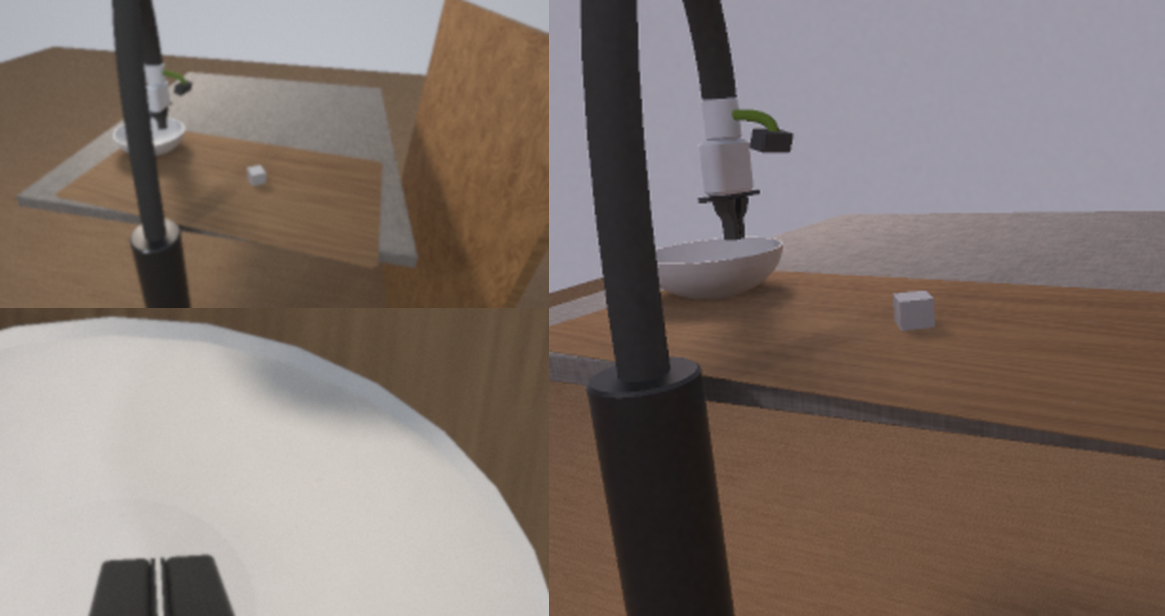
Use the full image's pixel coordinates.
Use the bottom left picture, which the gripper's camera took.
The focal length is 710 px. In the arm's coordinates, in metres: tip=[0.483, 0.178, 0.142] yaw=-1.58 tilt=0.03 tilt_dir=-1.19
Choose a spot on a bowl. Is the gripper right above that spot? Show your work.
Bowl: pixel (72, 465)
Spot straight below the gripper: (145, 466)
Offset right in the picture: about -0.018 m
Offset up in the picture: about 0.001 m
Picture right, in the arm's axes = (cos(yaw), sin(yaw)) = (cos(-1.58), sin(-1.58)) = (-0.009, -1.000)
Picture up, in the arm's axes = (-sin(yaw), cos(yaw)) = (1.000, -0.009)
Move = offset right * picture right + offset up * picture up = -0.018 * (-0.009, -1.000) + 0.001 * (1.000, -0.009) = (0.001, 0.018) m
New position = tip + move = (0.483, 0.178) + (0.001, 0.018) = (0.484, 0.196) m
Distance to move = sqrt(0.001^2 + 0.018^2) = 0.018 m
Lined up (within 0.02 m)? 0.018 < 0.02, so yes
